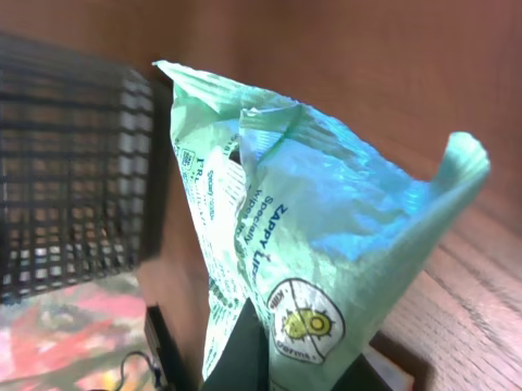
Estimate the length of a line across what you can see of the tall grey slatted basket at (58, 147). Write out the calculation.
Actual span: about 36.5 cm
Edge pixels: (51, 47), (74, 283)
Span in the image = sqrt((74 - 51)^2 + (283 - 47)^2) = 237 px
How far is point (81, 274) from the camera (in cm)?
58.3
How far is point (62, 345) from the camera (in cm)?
106.0
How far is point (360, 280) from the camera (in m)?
0.06
